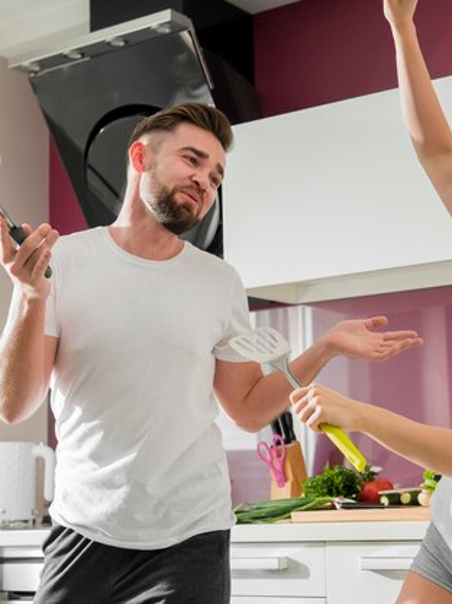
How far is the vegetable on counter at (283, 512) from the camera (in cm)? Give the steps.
Edges: (234, 514), (333, 505)
Actual size ≈ 26.2 cm
Apparent size = sqrt((333 - 234)^2 + (514 - 505)^2) = 99 px
Focal length ≈ 1100 px
Distance from the camera = focal length * actual size / apparent size = 1100 * 26.2 / 99 = 291.1 cm
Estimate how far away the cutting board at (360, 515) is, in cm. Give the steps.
Edges: (291, 517), (430, 513)
Actual size ≈ 34.0 cm
Apparent size = sqrt((430 - 291)^2 + (517 - 513)^2) = 139 px
Distance from the camera = focal length * actual size / apparent size = 1100 * 34.0 / 139 = 269.1 cm
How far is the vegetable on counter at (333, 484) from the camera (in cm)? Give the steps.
Edges: (305, 482), (362, 484)
Actual size ≈ 16.0 cm
Apparent size = sqrt((362 - 305)^2 + (484 - 482)^2) = 57 px
Distance from the camera = focal length * actual size / apparent size = 1100 * 16.0 / 57 = 308.8 cm
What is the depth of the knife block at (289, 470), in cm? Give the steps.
Edges: (297, 441), (284, 498)
Actual size ≈ 18.0 cm
Apparent size = sqrt((297 - 284)^2 + (498 - 441)^2) = 58 px
Distance from the camera = focal length * actual size / apparent size = 1100 * 18.0 / 58 = 341.4 cm
